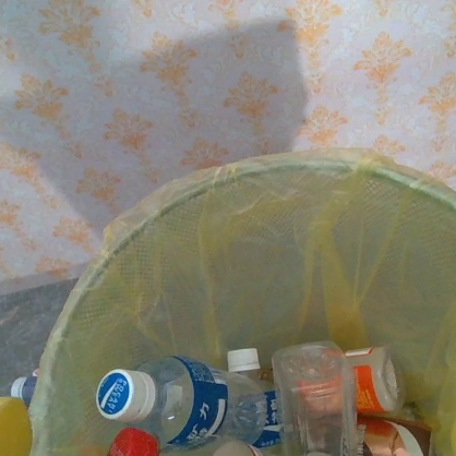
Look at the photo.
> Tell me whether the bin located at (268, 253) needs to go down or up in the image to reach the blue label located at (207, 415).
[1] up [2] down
2
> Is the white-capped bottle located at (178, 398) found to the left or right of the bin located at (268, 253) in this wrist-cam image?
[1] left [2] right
1
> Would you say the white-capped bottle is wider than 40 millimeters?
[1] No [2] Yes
2
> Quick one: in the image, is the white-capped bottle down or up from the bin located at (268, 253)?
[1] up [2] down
2
